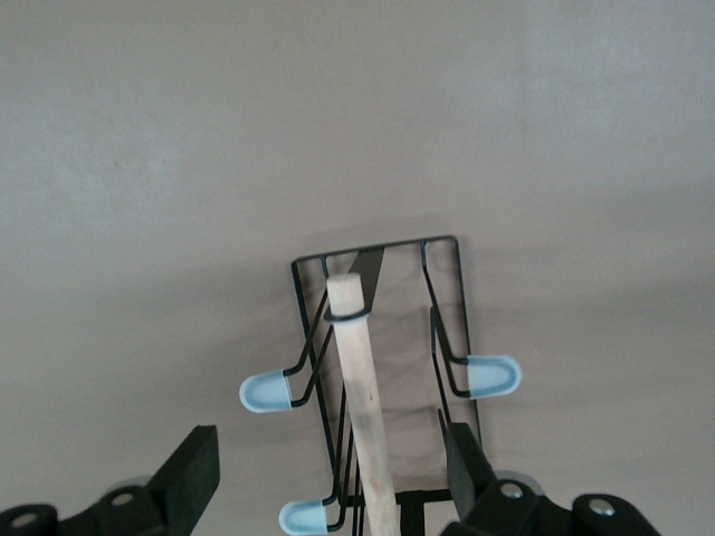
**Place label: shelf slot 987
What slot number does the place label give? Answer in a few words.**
Slot 987

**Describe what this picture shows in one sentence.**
A black wire rack with light blue tips on its prongs holds a pale wooden stick against a plain greyish surface, with black gripper parts at the bottom edge.

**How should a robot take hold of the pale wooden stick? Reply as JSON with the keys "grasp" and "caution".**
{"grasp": "close the jaws gently around the bare shaft, below the wire loop", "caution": "avoid catching the wire frame and ease the stick free of the loop"}

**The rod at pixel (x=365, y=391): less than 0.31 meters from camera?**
yep

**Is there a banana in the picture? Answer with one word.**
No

